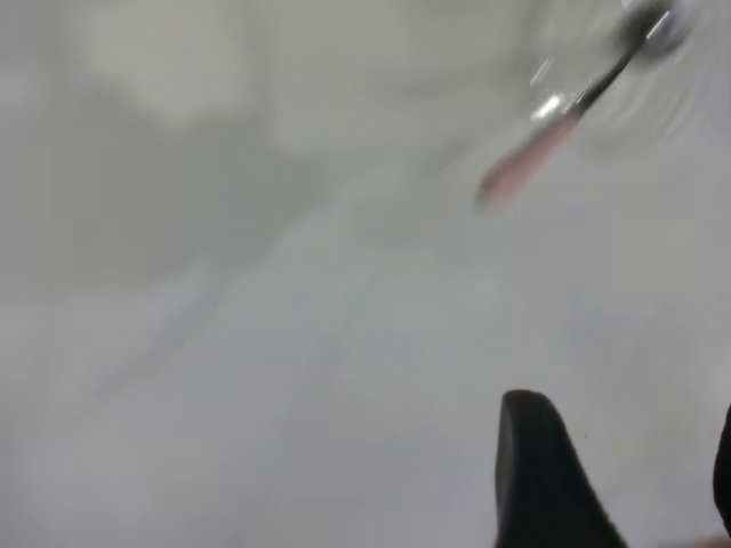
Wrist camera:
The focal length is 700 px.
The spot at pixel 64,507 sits 29.8 cm from the camera.
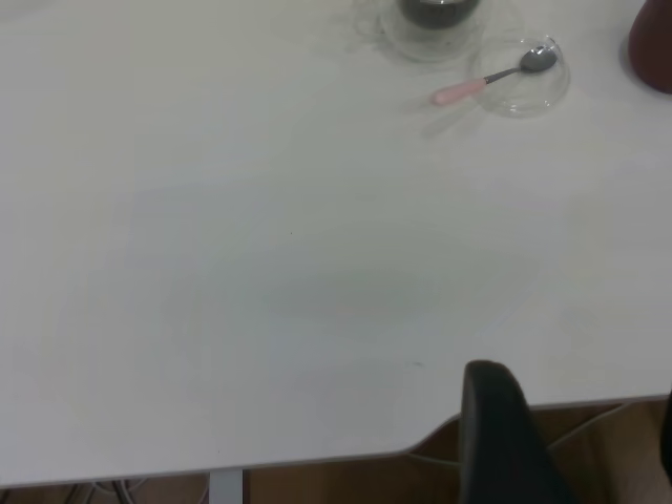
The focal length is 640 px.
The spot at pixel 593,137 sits 54.7 cm from the camera.
